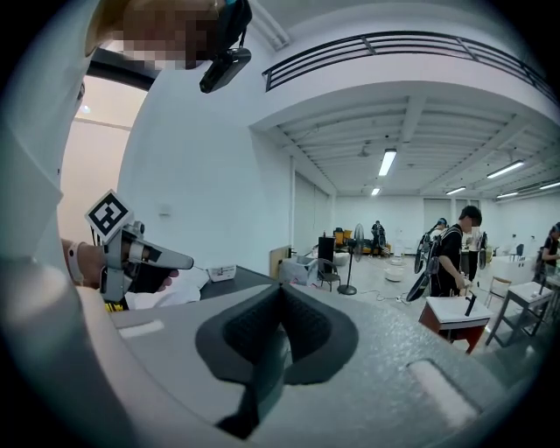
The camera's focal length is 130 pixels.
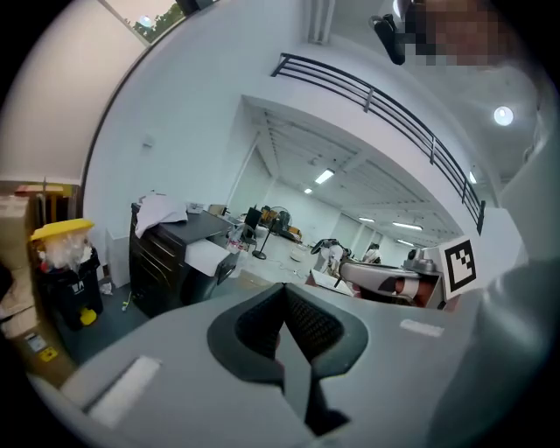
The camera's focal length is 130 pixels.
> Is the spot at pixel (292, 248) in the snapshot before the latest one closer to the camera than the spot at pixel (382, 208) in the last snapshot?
yes
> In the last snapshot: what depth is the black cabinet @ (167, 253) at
0.53 meters
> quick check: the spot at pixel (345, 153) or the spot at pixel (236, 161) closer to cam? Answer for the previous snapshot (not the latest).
the spot at pixel (236, 161)
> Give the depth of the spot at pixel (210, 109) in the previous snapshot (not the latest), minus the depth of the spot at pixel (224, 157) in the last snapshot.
-0.83 meters
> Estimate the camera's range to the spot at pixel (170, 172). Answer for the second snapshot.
1.06 meters
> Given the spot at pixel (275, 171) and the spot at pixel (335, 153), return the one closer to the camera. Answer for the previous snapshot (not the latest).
the spot at pixel (275, 171)
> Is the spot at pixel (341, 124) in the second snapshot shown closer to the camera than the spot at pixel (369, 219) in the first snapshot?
yes
